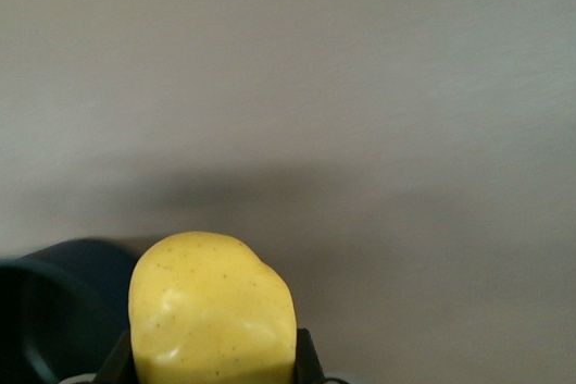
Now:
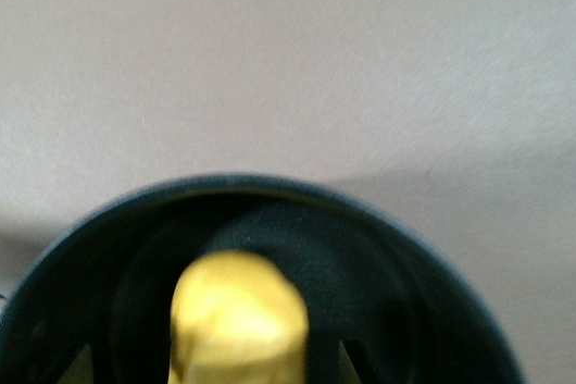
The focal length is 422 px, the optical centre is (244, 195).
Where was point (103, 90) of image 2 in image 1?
[8, 175]
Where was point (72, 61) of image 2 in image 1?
out of view
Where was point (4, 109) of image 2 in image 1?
out of view
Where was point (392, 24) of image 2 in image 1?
[160, 146]
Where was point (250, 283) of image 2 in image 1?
moved
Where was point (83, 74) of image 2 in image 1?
out of view
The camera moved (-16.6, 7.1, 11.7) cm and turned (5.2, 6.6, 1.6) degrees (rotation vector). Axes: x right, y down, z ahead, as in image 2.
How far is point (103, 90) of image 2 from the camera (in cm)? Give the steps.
Same point in image 1: (8, 175)
Lens distortion: small
Corrected for the turn = (8, 175) rotated by (-5.2, -6.6, -1.6) degrees = (-61, 221)
Parallax in x = -61 - 103 = -164 px
Pixels from centre = -61 - 244 = -305 px
Depth = (focal length * move right - pixels from centre * move ahead) / parallax = (422 * (-16.6) - (-305) * 11.7) / (-164) = (-7005.2 - (-3568.5)) / (-164) = -3436.7 / (-164) = 21.0 cm
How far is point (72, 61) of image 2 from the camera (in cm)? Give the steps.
Same point in image 1: out of view, so can't triangulate
Depth by eye ~ 20.9 cm
